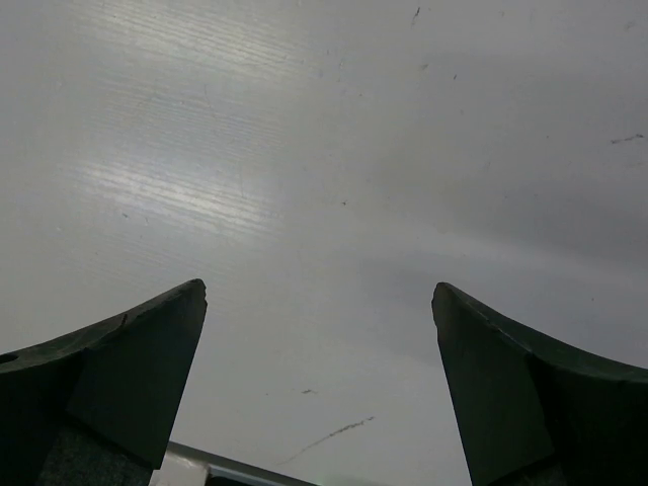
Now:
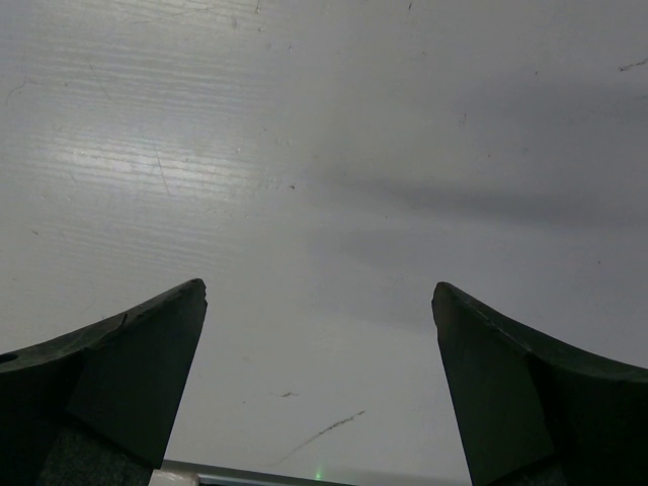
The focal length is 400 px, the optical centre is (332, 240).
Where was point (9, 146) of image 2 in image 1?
[125, 143]
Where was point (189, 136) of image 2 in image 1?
[269, 152]
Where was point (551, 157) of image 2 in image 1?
[555, 204]
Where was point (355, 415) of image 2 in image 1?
[365, 420]
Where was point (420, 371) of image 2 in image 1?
[429, 382]
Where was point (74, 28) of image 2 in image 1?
[200, 62]
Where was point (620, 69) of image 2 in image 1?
[612, 141]
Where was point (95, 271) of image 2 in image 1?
[165, 255]
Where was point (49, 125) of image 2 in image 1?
[160, 130]
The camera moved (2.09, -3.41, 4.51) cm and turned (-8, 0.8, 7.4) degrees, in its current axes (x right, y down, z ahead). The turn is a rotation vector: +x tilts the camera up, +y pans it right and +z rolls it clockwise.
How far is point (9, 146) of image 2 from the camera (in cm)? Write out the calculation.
Match in image 1: (125, 143)
Lens distortion: small
Corrected for the turn = (125, 143) rotated by (8, -0.8, -7.4) degrees = (94, 110)
Disparity in x = 94 − 9 = 85 px
Pixels from centre = 94 − 332 = -238 px
Depth = (focal length × move right − pixels from centre × move ahead) ÷ disparity = (400 × 2.09 − (-238) × 4.51) ÷ 85 = (836 − (-1073.38)) ÷ 85 = 1909.38 ÷ 85 = 22.5 cm
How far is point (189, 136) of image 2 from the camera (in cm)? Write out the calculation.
Match in image 1: (269, 152)
Lens distortion: small
Corrected for the turn = (269, 152) rotated by (8, -0.8, -7.4) degrees = (246, 101)
Disparity in x = 246 − 189 = 57 px
Pixels from centre = 246 − 332 = -86 px
Depth = (focal length × move right − pixels from centre × move ahead) ÷ disparity = (400 × 2.09 − (-86) × 4.51) ÷ 57 = (836 − (-387.86)) ÷ 57 = 1223.86 ÷ 57 = 21.5 cm
